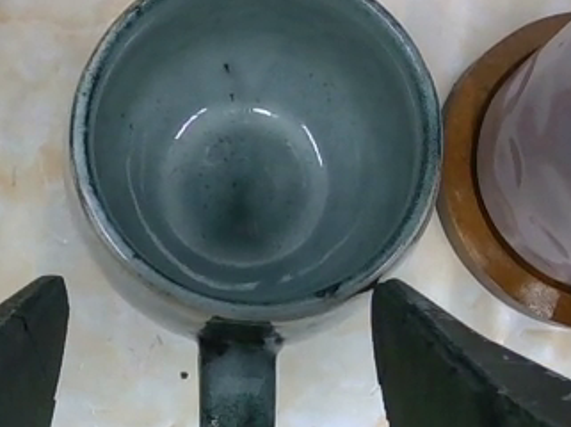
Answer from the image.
Identify whether the dark brown coaster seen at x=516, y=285 is left or right of the gripper in the image. Answer: right
What is the distance between the camera and the dark brown coaster? Answer in inches. Leave out the unit. Answer: 8.9
